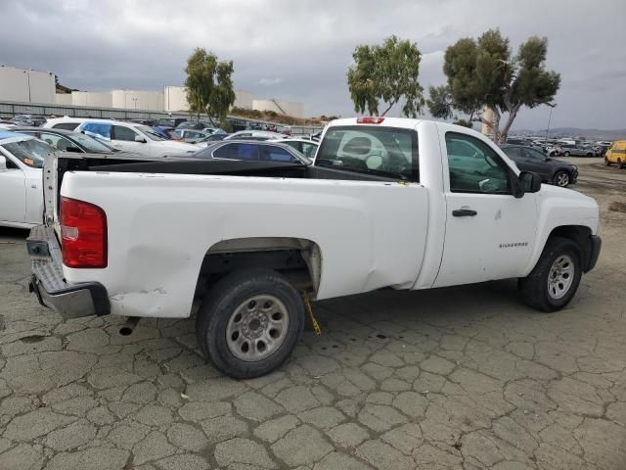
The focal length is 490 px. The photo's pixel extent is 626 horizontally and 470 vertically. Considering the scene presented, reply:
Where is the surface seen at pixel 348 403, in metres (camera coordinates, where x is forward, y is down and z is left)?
(3.24, 1.11, -0.24)

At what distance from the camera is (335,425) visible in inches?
118

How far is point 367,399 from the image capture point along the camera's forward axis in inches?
131

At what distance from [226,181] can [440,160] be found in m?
1.85

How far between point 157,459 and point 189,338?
1531 mm

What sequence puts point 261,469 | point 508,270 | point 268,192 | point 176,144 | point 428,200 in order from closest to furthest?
point 261,469, point 268,192, point 428,200, point 508,270, point 176,144

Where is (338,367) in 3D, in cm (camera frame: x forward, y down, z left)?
(374, 101, -20)

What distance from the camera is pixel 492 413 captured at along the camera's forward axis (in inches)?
126

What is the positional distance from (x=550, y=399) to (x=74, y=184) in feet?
11.1

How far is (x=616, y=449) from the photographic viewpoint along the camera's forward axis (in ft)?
9.55

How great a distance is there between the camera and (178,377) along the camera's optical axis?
346 centimetres

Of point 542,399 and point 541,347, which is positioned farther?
point 541,347

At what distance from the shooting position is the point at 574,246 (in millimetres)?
5094

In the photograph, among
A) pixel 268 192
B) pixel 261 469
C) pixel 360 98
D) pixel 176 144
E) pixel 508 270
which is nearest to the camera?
pixel 261 469

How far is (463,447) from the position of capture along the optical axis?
284 cm

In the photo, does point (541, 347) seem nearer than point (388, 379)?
No

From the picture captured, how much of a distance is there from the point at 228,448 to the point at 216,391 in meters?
0.63

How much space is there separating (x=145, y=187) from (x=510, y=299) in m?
4.33

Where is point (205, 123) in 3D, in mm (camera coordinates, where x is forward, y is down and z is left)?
(45844, -10366, 10001)

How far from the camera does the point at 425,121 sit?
13.5 ft

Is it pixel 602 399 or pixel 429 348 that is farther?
pixel 429 348

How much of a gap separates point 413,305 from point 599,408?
6.82ft

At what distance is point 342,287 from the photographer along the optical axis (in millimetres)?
3590
